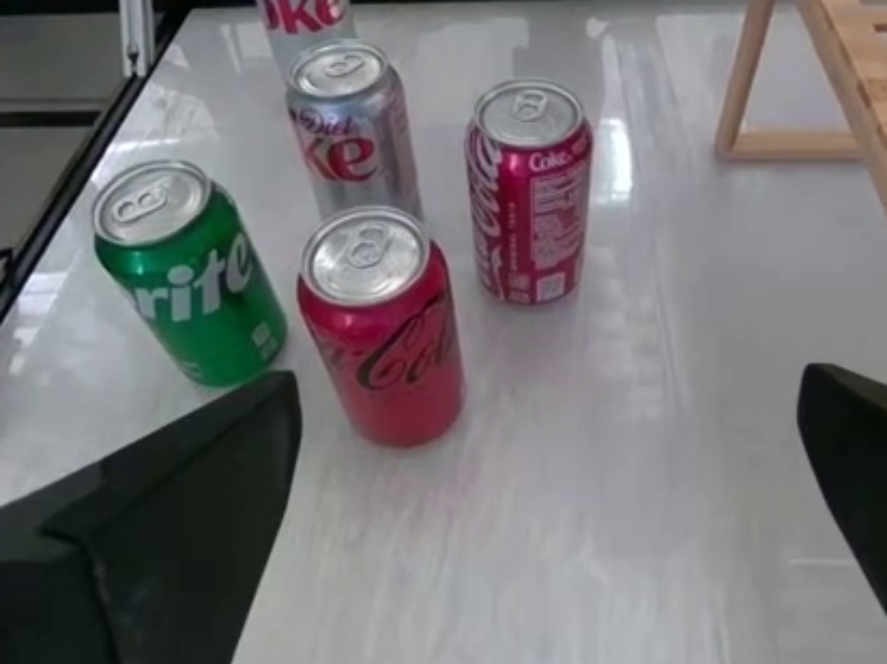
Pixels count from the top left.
Sweeping your eyes across this photo in one direction, from which side, right or left, should you start so that the silver can at (349, 110) is seen before the green can at (172, 246)?
Options: right | left
right
In the camera image, with column numbers increasing rightward, does the green can at (172, 246) have a smaller or larger column number than the gripper?
Options: larger | smaller
smaller
Is the gripper's left side, from the camera's view, the side facing the silver can at (349, 110)?
Options: yes | no
yes
